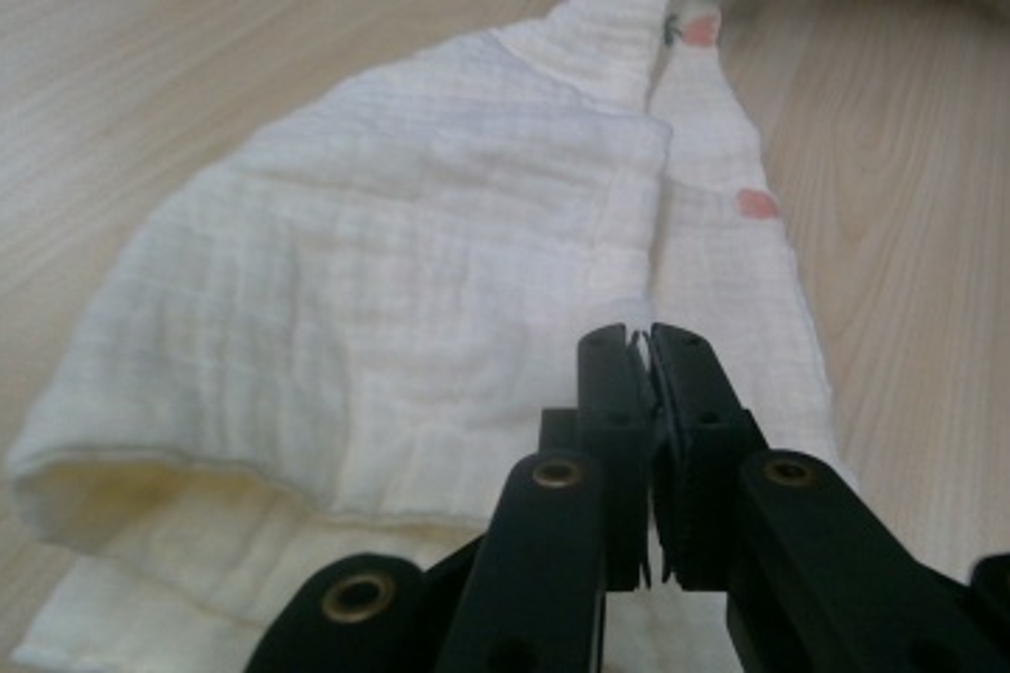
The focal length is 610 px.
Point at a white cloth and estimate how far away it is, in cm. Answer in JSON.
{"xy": [366, 264], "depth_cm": 13.2}
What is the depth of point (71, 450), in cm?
9.3
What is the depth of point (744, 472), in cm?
7.1
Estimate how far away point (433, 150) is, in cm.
15.6
